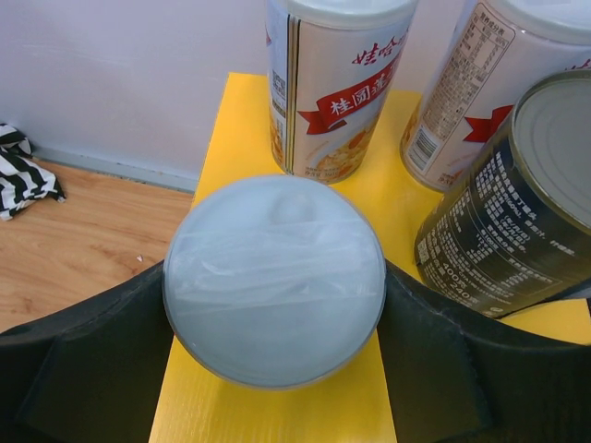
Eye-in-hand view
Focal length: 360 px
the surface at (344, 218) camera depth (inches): 4.8
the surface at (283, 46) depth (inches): 5.9
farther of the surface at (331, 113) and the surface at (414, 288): surface at (331, 113)
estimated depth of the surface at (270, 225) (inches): 4.7
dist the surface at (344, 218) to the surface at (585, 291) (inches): 3.9
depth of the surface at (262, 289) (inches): 4.4
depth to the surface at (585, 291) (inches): 5.3
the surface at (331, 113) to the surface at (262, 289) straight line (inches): 3.8
